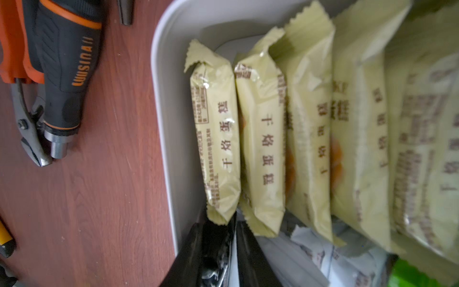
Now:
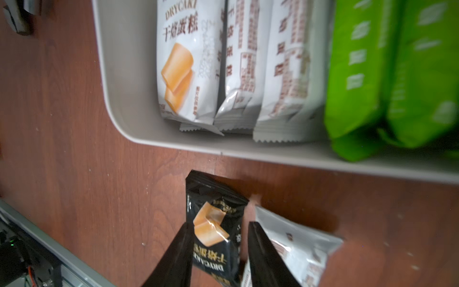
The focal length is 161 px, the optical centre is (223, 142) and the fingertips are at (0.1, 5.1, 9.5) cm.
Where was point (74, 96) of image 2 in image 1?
[106, 223]
